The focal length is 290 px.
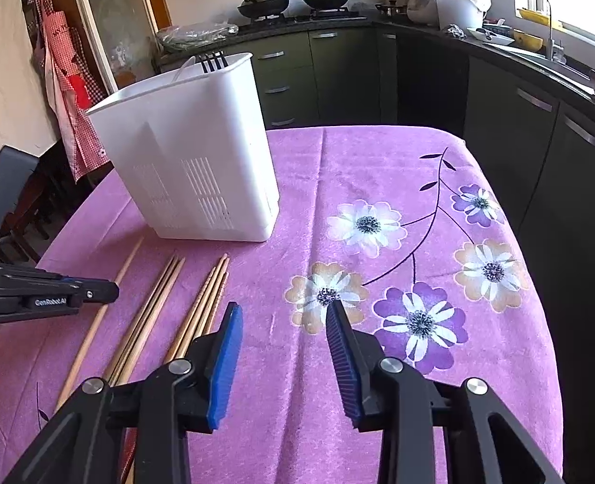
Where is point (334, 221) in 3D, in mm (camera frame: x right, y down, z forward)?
(35, -19, 275)

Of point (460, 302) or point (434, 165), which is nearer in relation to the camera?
point (460, 302)

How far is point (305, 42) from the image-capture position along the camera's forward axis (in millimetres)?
1372

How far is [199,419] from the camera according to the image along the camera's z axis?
0.060 m

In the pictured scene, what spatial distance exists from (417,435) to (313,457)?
0.121 meters

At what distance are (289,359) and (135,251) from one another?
0.691 ft

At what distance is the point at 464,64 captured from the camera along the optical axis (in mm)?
741

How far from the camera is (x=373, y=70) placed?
151.8cm

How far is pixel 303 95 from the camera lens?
1.614 metres

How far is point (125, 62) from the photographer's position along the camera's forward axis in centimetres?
102.0

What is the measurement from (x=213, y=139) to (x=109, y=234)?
0.757 ft

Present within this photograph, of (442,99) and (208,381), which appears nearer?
(208,381)

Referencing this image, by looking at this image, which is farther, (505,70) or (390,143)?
(505,70)

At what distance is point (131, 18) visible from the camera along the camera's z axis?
40.15 inches

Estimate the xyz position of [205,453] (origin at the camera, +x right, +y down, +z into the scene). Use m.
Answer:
(-0.056, 0.135, 0.144)

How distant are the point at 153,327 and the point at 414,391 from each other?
0.216m

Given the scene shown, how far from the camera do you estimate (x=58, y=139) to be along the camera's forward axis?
918mm

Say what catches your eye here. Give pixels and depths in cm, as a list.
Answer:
- red checked apron [64,84]: 76.9 cm
- bundles [153,314]: 22.3 cm
- purple flowered cloth [402,260]: 23.3 cm
- holder [188,160]: 20.6 cm
